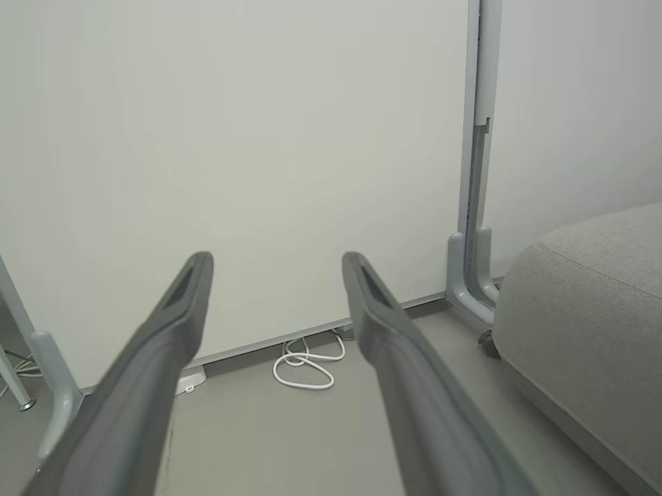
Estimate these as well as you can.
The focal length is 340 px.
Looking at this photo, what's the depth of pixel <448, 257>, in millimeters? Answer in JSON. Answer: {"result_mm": 903}
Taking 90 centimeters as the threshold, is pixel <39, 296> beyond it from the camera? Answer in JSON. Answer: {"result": false}
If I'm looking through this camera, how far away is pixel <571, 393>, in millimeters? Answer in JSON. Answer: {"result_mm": 529}
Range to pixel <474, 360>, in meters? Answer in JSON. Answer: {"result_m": 0.818}
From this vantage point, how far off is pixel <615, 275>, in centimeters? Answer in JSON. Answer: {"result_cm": 47.9}
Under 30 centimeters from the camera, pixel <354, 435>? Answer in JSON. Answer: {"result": false}
